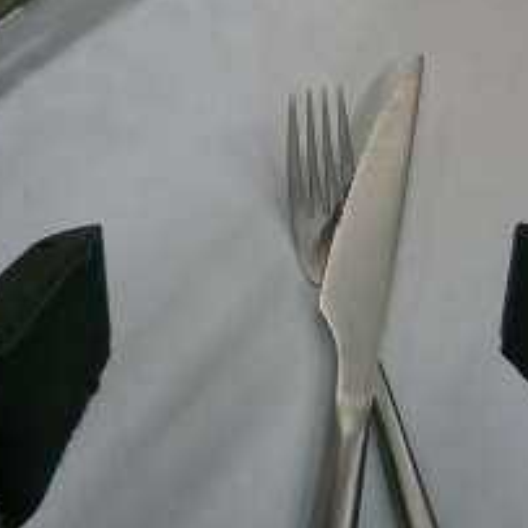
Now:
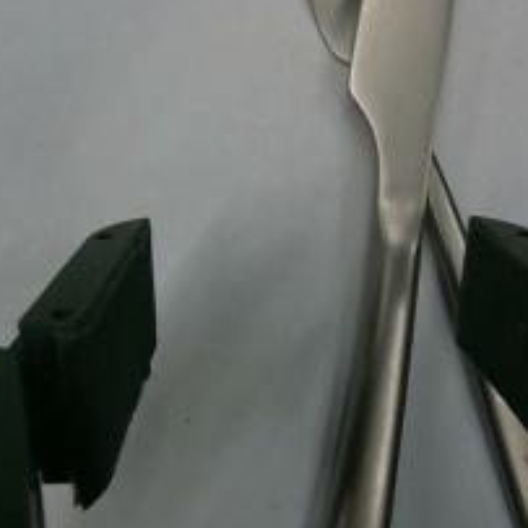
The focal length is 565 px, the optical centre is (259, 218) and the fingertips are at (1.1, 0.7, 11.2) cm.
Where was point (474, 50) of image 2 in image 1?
[413, 286]
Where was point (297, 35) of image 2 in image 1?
[282, 262]
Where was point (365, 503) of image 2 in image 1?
out of view
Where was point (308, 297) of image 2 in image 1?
[271, 472]
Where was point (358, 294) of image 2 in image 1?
[315, 473]
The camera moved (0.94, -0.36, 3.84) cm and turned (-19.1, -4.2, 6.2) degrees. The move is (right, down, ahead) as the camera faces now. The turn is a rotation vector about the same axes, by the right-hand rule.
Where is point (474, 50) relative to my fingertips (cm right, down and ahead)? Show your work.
In image 1: (413, 286)
Lens distortion: small
Corrected for the turn = (413, 286) rotated by (19.1, 4.2, -6.2) degrees = (459, 75)
Parallax in y = 75 − 50 = 25 px
Pixels from centre = 75 − 218 = -143 px
Depth = (focal length × move down − pixels from centre × move ahead) ÷ parallax = (565 × (-0.36) − (-143) × 3.84) ÷ 25 = (-203.4 − (-549.12)) ÷ 25 = 345.72 ÷ 25 = 13.8 cm
Right of the camera = (x − centre x) × depth ÷ focal length = (474 − 259) × 13.8 ÷ 565 = 5.3 cm
Down from the camera = (y − centre y) × depth ÷ focal length = (50 − 218) × 13.8 ÷ 565 = -4.1 cm
Offset = (right, down, depth) − fingertips = (5.3, -4.1, 13.8) − (1.1, 0.7, 11.2) = (4.2, -4.8, 2.6) cm
Would the fingertips close on that exact spot? no
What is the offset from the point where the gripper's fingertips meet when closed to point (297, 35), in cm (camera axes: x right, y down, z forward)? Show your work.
In image 1: (282, 262)
Lens distortion: small
Corrected for the turn = (282, 262) rotated by (19.1, 4.2, -6.2) degrees = (320, 65)
Parallax in y = 65 − 35 = 30 px
Pixels from centre = 65 − 218 = -153 px
Depth = (focal length × move down − pixels from centre × move ahead) ÷ parallax = (565 × (-0.36) − (-153) × 3.84) ÷ 30 = (-203.4 − (-587.52)) ÷ 30 = 384.12 ÷ 30 = 12.8 cm
Right of the camera = (x − centre x) × depth ÷ focal length = (297 − 259) × 12.8 ÷ 565 = 0.9 cm
Down from the camera = (y − centre y) × depth ÷ focal length = (35 − 218) × 12.8 ÷ 565 = -4.1 cm
Offset = (right, down, depth) − fingertips = (0.9, -4.1, 12.8) − (1.1, 0.7, 11.2) = (-0.2, -4.8, 1.6) cm
Would the fingertips close on that exact spot? no
